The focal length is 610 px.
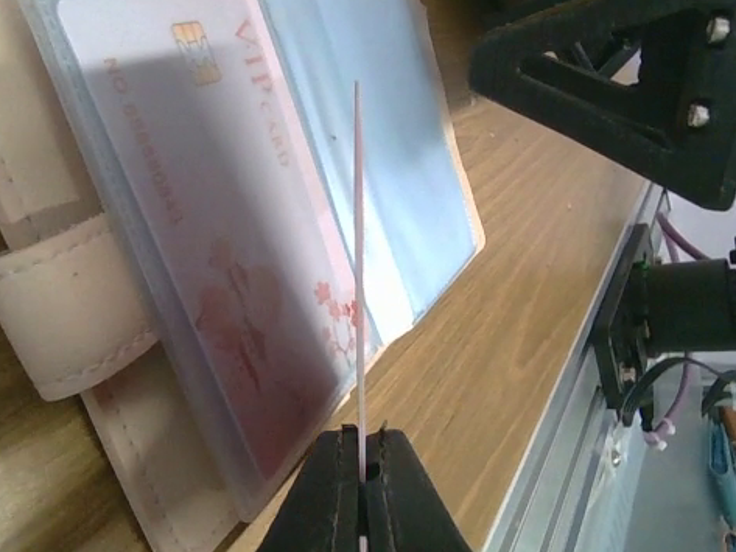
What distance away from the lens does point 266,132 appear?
0.123 metres

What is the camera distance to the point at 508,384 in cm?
24.7

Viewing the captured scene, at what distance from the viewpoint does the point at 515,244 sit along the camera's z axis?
271 mm

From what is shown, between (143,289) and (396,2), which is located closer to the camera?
(143,289)

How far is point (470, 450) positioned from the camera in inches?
8.40

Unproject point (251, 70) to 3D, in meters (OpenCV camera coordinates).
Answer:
(-0.023, -0.041, 0.121)

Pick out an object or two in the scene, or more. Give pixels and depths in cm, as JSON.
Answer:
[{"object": "metal rail", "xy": [596, 415], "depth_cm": 35.0}]

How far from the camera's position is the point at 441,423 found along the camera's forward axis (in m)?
0.197

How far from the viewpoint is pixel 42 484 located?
0.091 metres

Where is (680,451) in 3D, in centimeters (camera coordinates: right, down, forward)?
(29.3, 16.5, 57.9)

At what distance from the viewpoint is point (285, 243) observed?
0.125 metres

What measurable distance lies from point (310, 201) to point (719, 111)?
10.5 cm

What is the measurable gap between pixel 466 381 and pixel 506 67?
106 millimetres

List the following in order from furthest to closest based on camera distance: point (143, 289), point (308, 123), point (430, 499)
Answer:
point (308, 123)
point (143, 289)
point (430, 499)

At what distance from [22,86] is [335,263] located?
0.073 m

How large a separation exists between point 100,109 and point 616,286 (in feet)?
1.229

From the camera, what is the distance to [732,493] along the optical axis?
2.436ft

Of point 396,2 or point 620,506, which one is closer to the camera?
point 396,2
